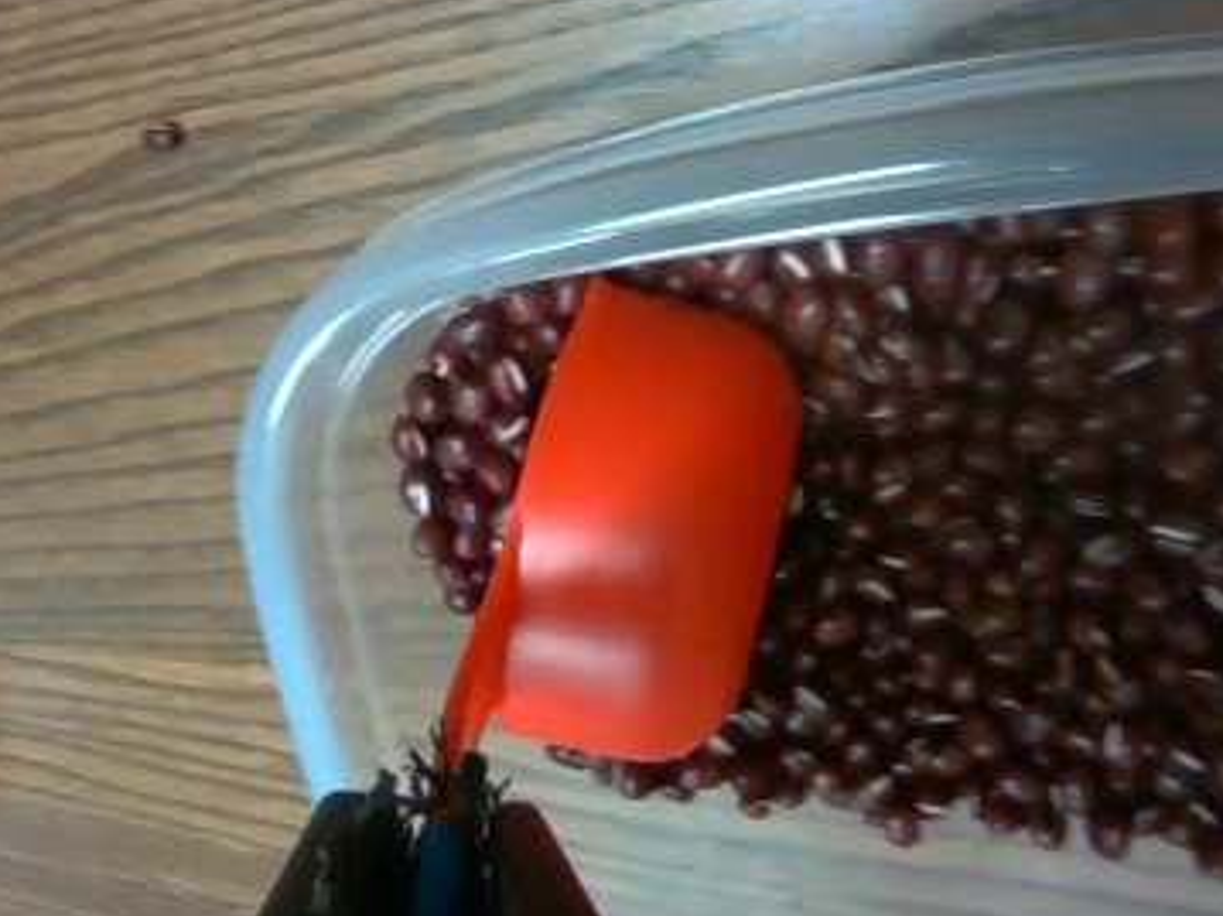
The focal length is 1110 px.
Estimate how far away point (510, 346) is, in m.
0.15
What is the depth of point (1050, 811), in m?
0.15
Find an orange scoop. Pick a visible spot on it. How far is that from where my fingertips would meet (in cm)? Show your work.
Where the fingertips would meet: at (463, 857), depth ≈ 9.5 cm
Orange scoop: at (623, 606), depth ≈ 13.2 cm
Ahead = object depth - fingertip depth = 13.2 - 9.5 = 3.7 cm
Right of the fingertips ≈ 1.9 cm
Down from the fingertips ≈ -1.6 cm
Straight-line distance = √(ahead² + right² + down²) = √(3.7² + 1.9² + (-1.6)²) = 4.5 cm
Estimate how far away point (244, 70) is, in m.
0.20
